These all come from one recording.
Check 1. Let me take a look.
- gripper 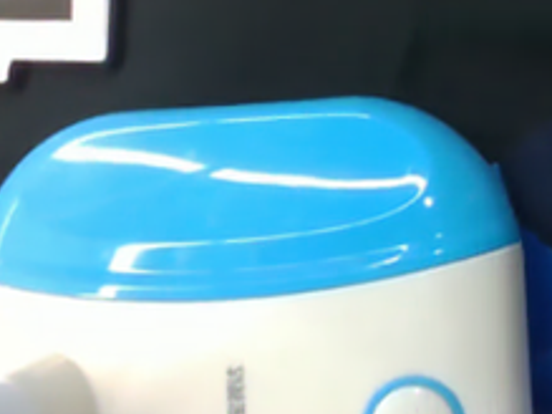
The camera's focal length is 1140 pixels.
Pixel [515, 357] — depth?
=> 11.7 inches
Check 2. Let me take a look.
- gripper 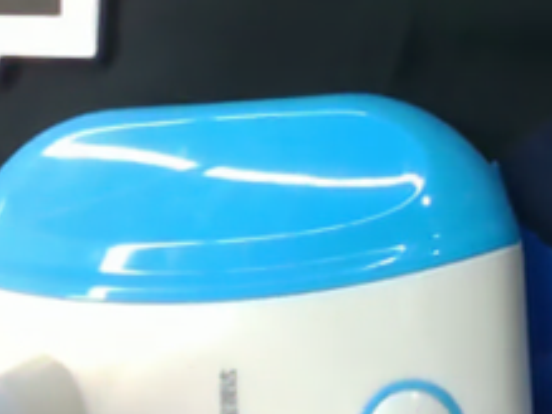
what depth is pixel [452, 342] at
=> 11.4 inches
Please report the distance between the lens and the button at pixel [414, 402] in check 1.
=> 11.7 inches
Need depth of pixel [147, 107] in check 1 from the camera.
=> 13.8 inches
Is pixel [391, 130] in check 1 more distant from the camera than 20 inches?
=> Nope
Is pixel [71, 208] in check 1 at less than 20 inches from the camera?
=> Yep
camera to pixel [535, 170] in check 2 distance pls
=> 12.1 inches
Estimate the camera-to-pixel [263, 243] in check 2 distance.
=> 11.9 inches
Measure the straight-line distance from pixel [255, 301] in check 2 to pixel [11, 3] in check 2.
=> 4.9 inches
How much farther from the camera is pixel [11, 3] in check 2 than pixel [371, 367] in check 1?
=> 2.1 inches
